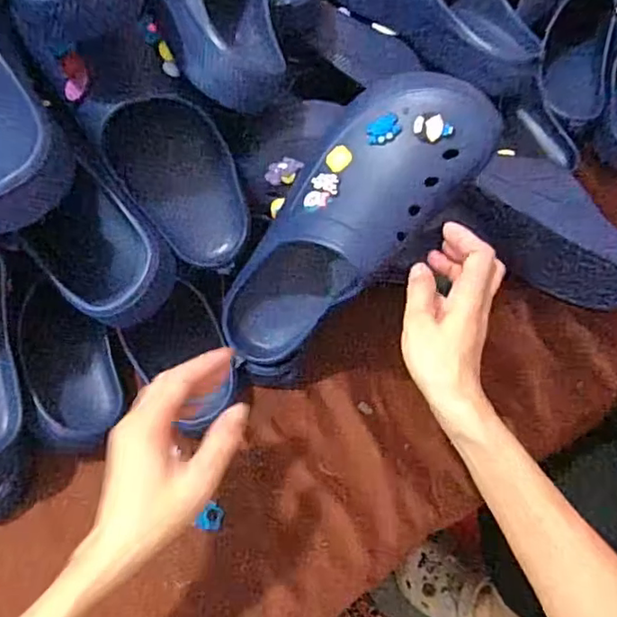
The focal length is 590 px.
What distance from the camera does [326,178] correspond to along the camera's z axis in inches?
18.39

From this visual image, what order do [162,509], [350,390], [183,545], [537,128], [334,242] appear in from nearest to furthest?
[162,509]
[334,242]
[183,545]
[350,390]
[537,128]

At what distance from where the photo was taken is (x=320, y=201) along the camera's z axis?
45.7 centimetres

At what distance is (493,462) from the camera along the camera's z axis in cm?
40.5

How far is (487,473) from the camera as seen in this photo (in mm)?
410

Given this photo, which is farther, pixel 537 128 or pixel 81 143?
pixel 537 128

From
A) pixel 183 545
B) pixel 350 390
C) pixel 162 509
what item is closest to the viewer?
pixel 162 509

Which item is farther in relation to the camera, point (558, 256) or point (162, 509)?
point (558, 256)

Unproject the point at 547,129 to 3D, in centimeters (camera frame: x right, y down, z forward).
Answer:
(29.7, -22.2, 76.4)

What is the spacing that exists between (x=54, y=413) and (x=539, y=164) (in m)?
0.546

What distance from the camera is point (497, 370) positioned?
635 mm

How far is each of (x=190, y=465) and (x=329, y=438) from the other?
22.9cm

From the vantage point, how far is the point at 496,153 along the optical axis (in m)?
0.643

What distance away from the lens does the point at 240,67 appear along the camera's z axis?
46.1 centimetres

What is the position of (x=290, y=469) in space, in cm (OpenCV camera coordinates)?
(-1.9, 15.3, 54.9)

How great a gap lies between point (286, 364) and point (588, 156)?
1.707 feet

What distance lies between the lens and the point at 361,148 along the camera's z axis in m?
0.462

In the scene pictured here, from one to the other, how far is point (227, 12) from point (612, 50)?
22.44 inches

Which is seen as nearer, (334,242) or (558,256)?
(334,242)

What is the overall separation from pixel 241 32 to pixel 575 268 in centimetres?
40.7

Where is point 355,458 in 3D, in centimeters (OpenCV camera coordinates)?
(4.4, 14.5, 56.0)

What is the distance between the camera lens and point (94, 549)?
0.335m

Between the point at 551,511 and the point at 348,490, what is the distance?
0.199 meters
